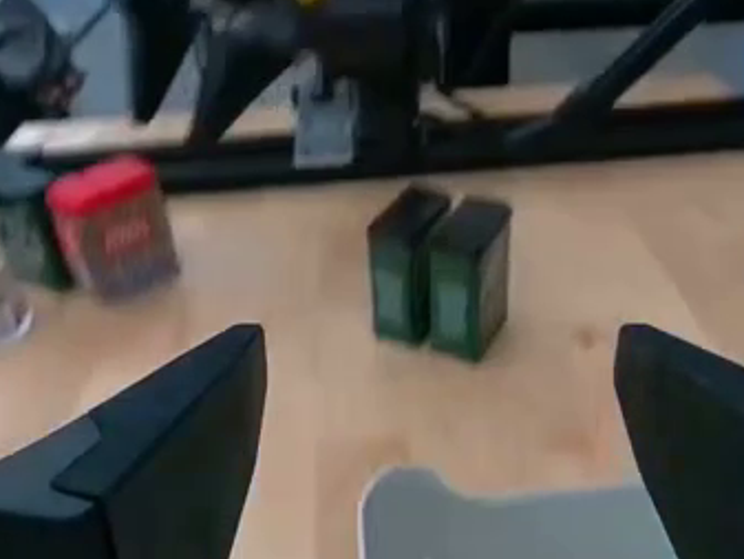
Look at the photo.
Question: In this photo, with respect to the dark green box @ (466,246), does the red-lidded spice container @ (104,199) appear left or right? Answer in JSON.
Answer: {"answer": "left"}

Question: If the gripper travels 500mm the way it's pointing, do its fingertips stop short of the point level with the red-lidded spice container @ (104,199)? Answer in JSON.
Answer: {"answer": false}

